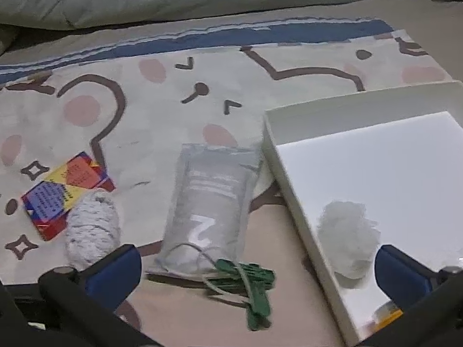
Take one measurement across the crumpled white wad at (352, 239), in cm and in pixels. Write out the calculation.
True size ≈ 5.1 cm
Opposite edges: (323, 255), (377, 226)
Apparent size = √((377 - 323)² + (255 - 226)²) = 61 px
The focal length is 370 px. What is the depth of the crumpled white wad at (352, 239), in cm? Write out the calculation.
Distance = focal length · true size / apparent size = 370 · 5.1 / 61 = 30.9 cm
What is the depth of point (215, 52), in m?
0.476
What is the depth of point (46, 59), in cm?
52.5
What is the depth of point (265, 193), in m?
0.361
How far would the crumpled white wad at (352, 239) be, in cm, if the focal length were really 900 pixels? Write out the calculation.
Distance = focal length · true size / apparent size = 900 · 5.1 / 61 = 75.2 cm
